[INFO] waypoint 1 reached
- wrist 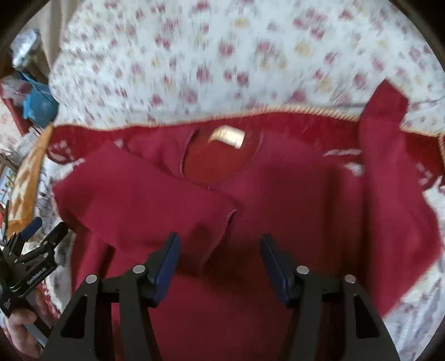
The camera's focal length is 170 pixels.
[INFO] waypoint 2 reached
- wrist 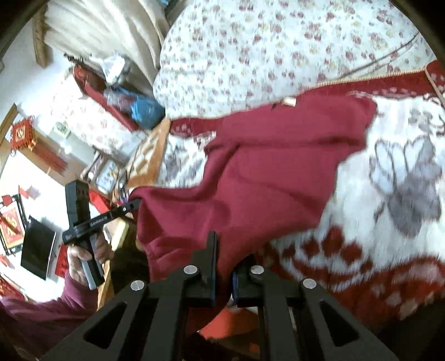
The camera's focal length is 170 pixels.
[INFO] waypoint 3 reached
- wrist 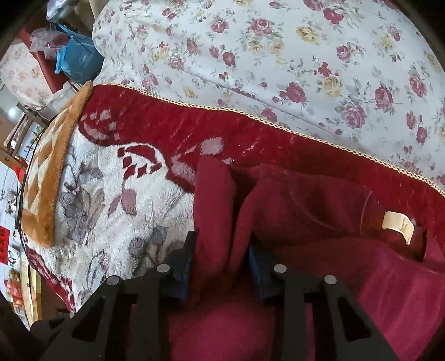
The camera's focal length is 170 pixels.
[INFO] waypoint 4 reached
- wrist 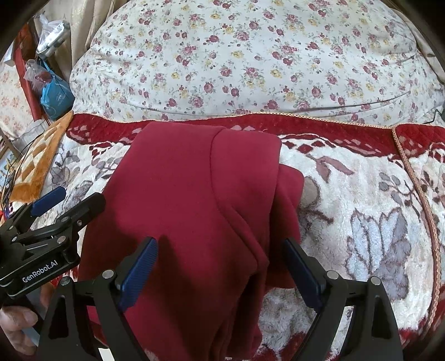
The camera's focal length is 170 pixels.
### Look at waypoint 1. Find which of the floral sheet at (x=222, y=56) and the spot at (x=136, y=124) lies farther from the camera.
The spot at (x=136, y=124) lies farther out.

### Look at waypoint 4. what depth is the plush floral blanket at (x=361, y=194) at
Close to 174 millimeters.

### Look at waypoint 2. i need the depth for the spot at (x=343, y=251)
Somewhere near 141 millimeters.

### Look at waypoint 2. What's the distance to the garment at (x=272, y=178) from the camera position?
238 millimeters or so.

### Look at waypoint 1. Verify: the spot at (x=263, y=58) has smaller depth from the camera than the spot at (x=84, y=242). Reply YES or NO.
NO

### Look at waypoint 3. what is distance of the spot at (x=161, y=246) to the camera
159 millimeters.

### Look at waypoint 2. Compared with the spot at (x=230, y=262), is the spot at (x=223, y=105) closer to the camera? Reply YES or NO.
NO

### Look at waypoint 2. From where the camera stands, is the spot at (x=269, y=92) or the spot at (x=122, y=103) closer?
Looks like the spot at (x=269, y=92).

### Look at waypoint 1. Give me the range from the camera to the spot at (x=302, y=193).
136 millimeters from the camera.

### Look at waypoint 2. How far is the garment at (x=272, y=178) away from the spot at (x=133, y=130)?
Roughly 1142 millimeters.

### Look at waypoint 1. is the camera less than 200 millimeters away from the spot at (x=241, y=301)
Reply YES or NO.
YES

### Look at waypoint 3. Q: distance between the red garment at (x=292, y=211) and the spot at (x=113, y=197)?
Just about 259 millimeters.

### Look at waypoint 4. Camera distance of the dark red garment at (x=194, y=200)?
About 131 millimeters from the camera.

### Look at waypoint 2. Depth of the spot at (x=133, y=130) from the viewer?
The depth is 1046 millimeters.

